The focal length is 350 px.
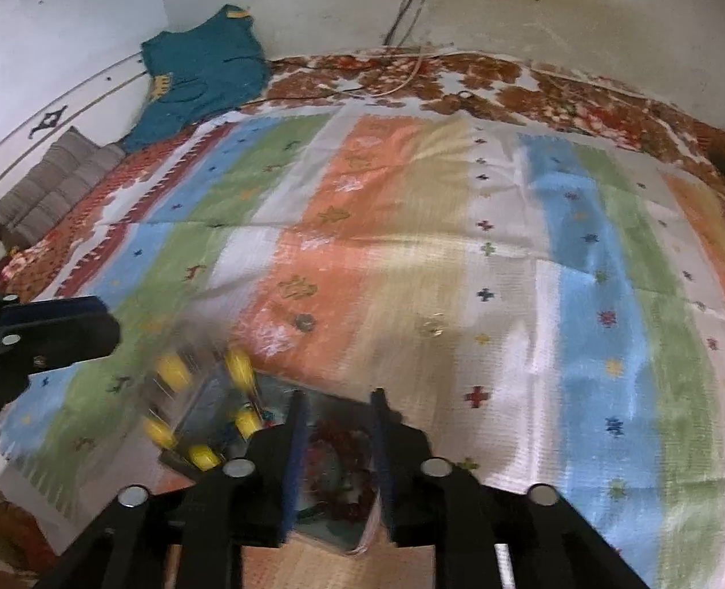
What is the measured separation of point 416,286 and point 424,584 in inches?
10.62

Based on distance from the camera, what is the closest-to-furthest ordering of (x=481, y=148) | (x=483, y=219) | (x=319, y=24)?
(x=483, y=219) < (x=481, y=148) < (x=319, y=24)

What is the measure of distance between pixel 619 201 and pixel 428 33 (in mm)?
726

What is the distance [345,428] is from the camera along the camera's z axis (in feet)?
0.675

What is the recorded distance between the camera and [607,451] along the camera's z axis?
0.221 metres

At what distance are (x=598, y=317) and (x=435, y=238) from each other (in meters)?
0.198

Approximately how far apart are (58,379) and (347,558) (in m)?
0.375

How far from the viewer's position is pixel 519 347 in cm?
29.5

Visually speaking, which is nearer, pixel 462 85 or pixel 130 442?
pixel 130 442

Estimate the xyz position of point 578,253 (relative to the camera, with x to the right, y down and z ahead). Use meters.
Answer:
(0.258, -0.053, 0.362)

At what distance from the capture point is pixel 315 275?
37.6cm

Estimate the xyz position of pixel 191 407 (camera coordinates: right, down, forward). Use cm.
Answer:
(-11.7, 7.7, 21.2)

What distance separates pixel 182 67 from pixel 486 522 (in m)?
1.206

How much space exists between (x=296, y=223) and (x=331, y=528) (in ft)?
1.171

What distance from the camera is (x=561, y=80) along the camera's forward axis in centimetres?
69.3

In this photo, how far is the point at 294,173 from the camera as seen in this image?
52.1 cm

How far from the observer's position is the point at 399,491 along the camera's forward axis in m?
0.073

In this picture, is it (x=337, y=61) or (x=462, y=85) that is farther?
(x=337, y=61)

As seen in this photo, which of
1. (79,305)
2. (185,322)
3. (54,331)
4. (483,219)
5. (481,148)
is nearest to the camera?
(54,331)

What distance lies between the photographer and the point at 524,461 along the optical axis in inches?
8.67

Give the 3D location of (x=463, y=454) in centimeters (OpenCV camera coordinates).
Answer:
(7.7, 11.7, 23.4)

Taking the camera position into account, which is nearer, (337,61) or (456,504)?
(456,504)

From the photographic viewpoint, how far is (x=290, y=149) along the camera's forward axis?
1.898 feet
